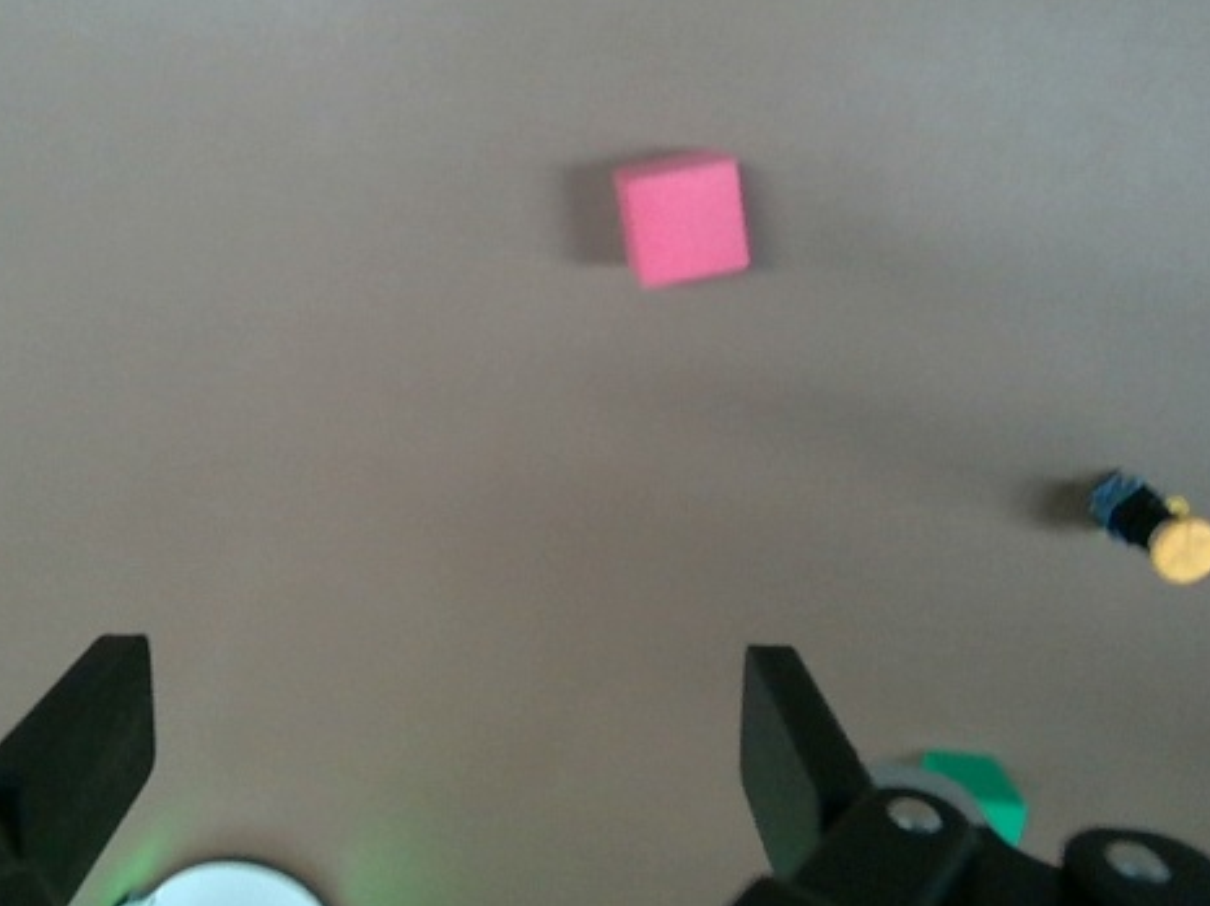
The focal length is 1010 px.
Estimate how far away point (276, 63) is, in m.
0.578
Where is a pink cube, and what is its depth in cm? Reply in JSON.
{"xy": [679, 203], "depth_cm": 54.1}
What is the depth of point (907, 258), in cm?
60.9
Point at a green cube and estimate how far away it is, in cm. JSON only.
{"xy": [1008, 808], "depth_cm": 65.4}
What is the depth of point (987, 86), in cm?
58.3
